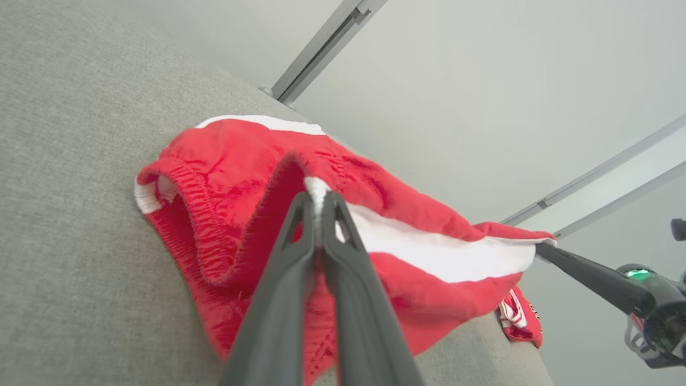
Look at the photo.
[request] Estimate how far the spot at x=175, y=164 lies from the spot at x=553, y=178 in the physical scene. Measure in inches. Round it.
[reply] 53 in
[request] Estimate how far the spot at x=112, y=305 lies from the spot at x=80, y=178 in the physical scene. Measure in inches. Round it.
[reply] 3 in
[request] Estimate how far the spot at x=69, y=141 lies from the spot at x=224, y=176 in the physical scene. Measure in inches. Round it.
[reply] 4 in
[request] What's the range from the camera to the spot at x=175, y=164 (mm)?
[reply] 183 mm
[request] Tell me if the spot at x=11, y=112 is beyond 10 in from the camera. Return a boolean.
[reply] False
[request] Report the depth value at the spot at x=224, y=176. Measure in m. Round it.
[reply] 0.21 m
